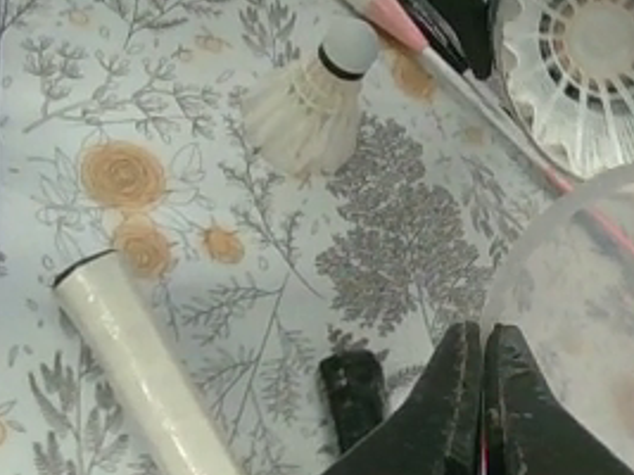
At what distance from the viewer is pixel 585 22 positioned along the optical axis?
21.9 centimetres

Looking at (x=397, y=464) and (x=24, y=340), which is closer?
(x=397, y=464)

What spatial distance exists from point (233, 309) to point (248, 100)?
120mm

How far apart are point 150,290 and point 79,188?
2.32 inches

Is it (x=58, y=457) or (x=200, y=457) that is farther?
(x=58, y=457)

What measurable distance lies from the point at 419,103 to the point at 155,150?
0.173 meters

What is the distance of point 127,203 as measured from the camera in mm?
454

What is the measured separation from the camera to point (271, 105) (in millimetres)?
490

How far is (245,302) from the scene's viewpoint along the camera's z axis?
44.9cm

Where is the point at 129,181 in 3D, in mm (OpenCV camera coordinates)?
(-86, -26, 460)

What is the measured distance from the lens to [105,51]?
497mm

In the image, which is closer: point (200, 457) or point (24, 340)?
point (200, 457)

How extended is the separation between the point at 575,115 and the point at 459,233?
0.308 meters

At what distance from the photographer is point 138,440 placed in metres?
0.396

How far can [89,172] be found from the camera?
1.491 feet

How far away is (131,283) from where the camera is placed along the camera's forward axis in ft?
1.249

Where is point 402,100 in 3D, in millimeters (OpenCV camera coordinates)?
(52, -83, 564)

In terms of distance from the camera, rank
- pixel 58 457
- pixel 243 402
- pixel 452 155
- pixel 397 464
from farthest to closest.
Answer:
1. pixel 452 155
2. pixel 243 402
3. pixel 58 457
4. pixel 397 464

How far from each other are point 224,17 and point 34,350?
9.01 inches

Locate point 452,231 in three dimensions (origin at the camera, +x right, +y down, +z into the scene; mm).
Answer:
(77, -3, 524)

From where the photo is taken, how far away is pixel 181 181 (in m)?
0.471

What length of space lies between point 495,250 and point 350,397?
159 mm

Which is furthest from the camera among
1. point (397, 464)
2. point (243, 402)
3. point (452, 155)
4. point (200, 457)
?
point (452, 155)
